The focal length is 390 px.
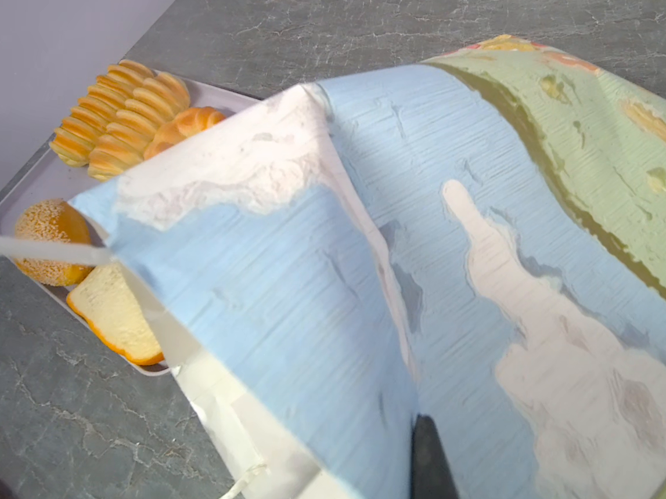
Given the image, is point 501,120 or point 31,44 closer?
point 501,120

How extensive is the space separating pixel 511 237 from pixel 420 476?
0.078 meters

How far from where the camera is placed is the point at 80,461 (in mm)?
384

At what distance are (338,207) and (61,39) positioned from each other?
713 mm

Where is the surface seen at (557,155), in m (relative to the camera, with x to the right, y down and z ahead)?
(0.087, -0.034, 0.136)

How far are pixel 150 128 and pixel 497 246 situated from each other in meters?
0.472

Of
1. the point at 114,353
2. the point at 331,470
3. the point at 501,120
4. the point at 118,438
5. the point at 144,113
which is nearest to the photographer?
the point at 331,470

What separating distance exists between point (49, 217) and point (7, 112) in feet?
0.874

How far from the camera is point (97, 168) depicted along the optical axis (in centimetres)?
49.5

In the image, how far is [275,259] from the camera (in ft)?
0.298

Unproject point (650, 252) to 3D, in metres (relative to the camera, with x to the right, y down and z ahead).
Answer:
(0.110, 0.002, 0.119)

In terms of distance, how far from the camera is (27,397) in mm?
438

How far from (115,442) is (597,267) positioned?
394mm

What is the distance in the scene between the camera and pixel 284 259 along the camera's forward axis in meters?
0.091

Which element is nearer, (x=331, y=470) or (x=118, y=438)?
(x=331, y=470)

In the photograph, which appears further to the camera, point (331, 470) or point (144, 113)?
point (144, 113)

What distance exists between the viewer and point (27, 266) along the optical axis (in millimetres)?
454

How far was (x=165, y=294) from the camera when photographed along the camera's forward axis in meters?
0.090

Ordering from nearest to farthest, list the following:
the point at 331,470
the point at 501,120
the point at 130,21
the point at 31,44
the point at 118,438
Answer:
1. the point at 331,470
2. the point at 501,120
3. the point at 118,438
4. the point at 31,44
5. the point at 130,21

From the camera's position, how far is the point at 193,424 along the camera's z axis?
353mm

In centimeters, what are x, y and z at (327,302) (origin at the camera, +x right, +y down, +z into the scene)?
(0.0, 1.0, 8.5)

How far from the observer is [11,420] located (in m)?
0.434
